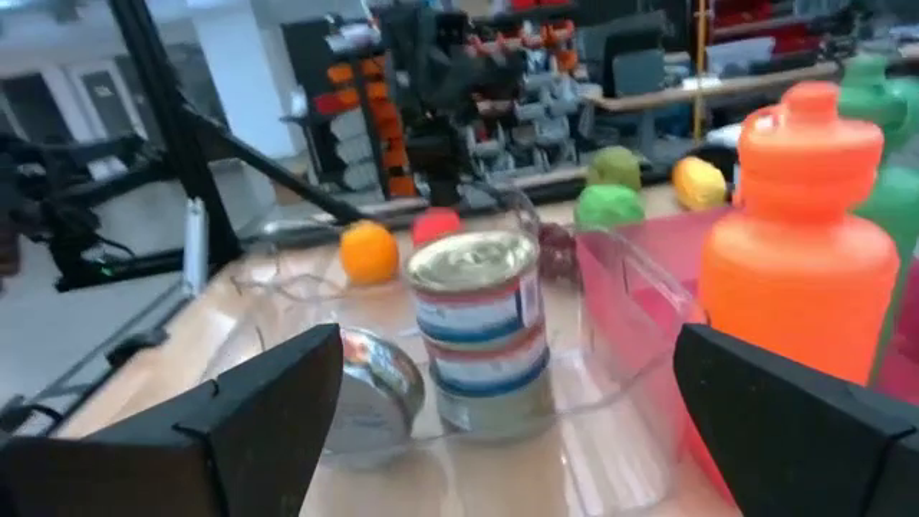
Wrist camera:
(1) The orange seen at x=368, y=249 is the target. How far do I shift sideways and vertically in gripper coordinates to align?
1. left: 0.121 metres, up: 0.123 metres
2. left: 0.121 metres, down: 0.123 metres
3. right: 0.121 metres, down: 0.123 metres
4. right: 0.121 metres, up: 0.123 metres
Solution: 2
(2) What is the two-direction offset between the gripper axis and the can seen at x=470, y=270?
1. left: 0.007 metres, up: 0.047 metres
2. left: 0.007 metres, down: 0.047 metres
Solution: 2
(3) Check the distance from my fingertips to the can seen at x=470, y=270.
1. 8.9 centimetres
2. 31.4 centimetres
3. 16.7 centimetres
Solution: 3
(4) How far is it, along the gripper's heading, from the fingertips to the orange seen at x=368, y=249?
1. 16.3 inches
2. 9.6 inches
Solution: 1
